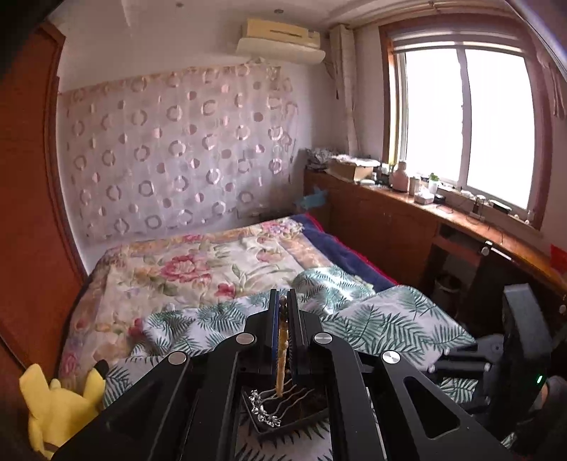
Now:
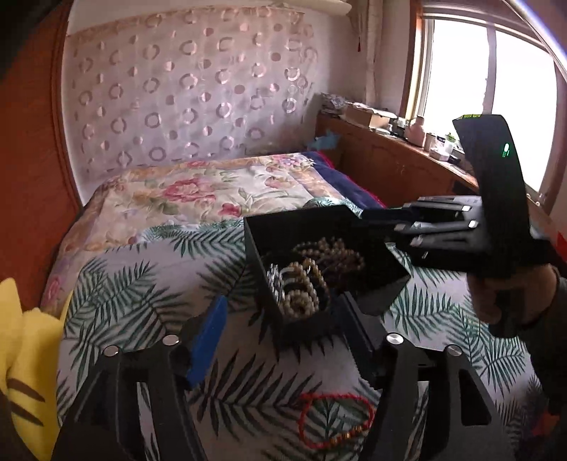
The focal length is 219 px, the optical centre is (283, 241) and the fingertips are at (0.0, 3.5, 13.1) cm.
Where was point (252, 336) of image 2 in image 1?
[244, 430]
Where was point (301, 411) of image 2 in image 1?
out of view
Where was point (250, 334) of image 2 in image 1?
[243, 429]
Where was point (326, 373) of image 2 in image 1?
[294, 454]
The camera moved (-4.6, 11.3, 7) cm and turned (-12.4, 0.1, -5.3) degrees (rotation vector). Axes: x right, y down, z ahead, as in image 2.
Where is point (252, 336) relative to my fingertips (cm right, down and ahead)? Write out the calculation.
In image 1: (244, 430)
Lens distortion: too large to triangulate
Estimated depth ≈ 18.2 cm
Right of the camera ≈ -2.8 cm
Down from the camera ≈ 8.6 cm
From the fingertips = (right, down, depth) − fingertips = (-2.8, 8.6, 18.2) − (0.0, 3.5, 13.1) = (-2.8, 5.1, 5.1) cm
Is that point where the fingertips would close? no
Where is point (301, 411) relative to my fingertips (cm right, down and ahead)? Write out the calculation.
In image 1: out of view, so can't triangulate
Estimated depth ≈ 13.2 cm
Right of the camera ≈ 1.4 cm
Down from the camera ≈ 13.2 cm
From the fingertips = (right, down, depth) − fingertips = (1.4, 13.2, 13.2) − (0.0, 3.5, 13.1) = (1.4, 9.7, 0.1) cm
Is that point where the fingertips would close? no
